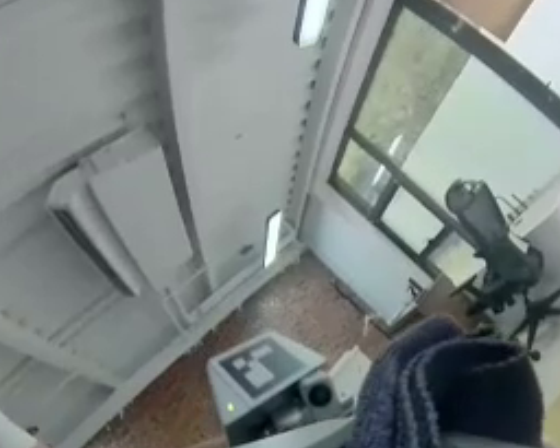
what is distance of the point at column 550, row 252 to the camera Around 1.67 metres
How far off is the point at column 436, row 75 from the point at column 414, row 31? Around 0.42 metres
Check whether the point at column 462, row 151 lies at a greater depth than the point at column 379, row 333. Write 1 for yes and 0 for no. 0
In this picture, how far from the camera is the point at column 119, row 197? Around 2.11 metres
